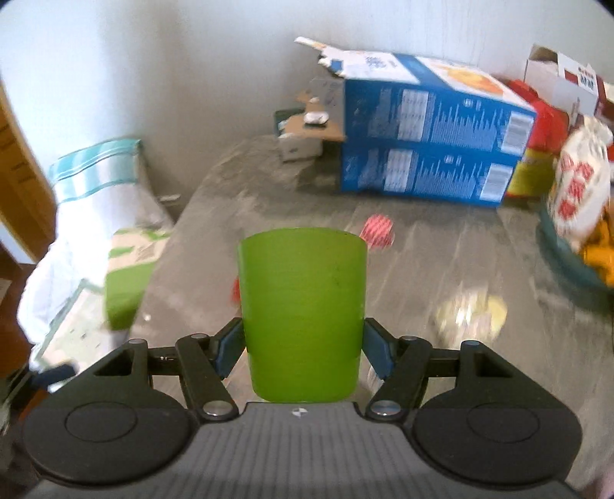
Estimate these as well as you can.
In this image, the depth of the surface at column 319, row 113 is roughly 451 millimeters.
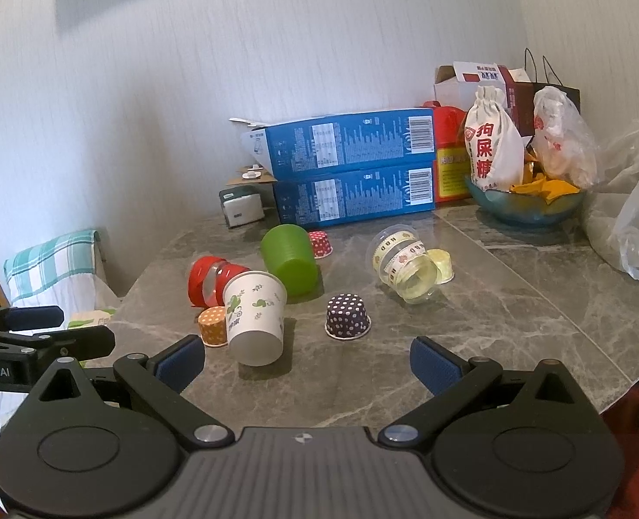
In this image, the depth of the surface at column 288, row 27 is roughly 656 millimeters.
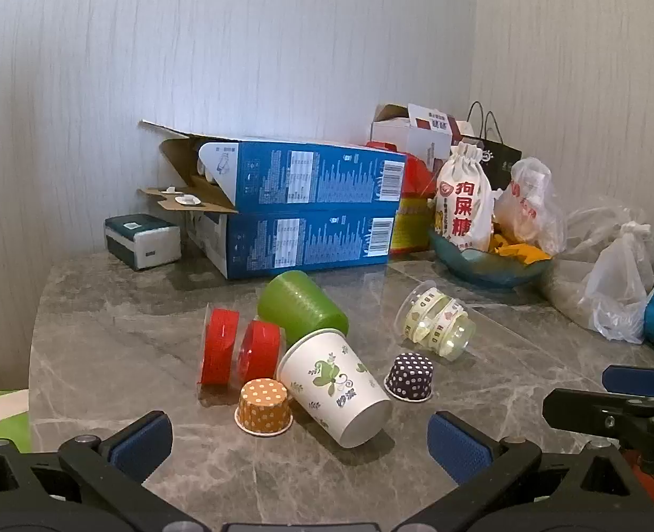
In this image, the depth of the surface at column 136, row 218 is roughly 644 millimeters.
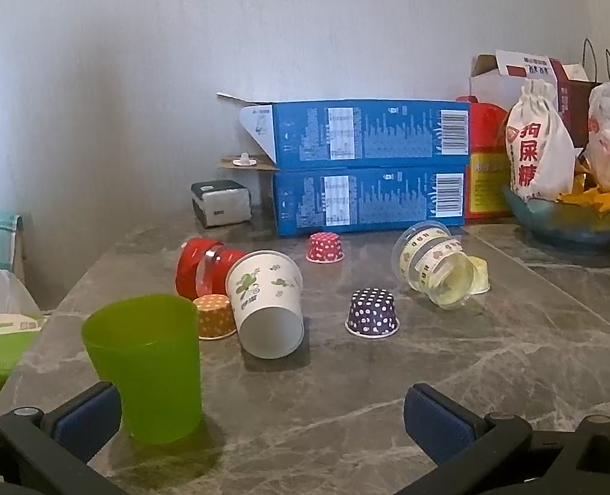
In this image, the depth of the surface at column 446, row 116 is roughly 650 millimeters.
